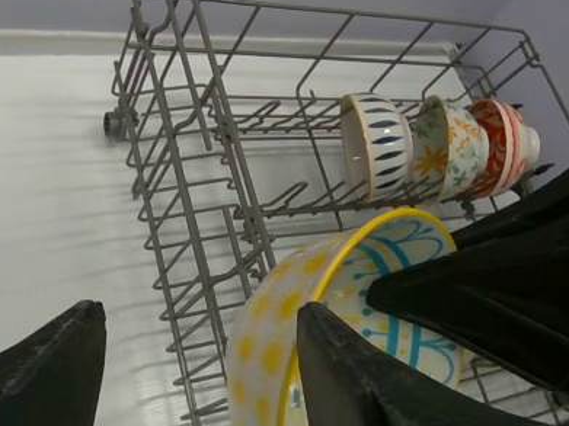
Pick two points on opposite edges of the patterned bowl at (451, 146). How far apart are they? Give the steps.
Real size ≈ 9.4 cm
Edges: (451, 105), (451, 197)
Size in the image = 197 - 105 = 92 px
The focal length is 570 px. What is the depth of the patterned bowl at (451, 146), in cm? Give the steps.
Distance from the camera = focal length * real size / size in the image = 570 * 9.4 / 92 = 58.2 cm
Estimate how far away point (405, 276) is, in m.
0.224
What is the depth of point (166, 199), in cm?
58.6
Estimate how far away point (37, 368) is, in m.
0.103
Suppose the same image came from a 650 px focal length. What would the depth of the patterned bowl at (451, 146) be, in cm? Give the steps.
Distance from the camera = focal length * real size / size in the image = 650 * 9.4 / 92 = 66.4 cm
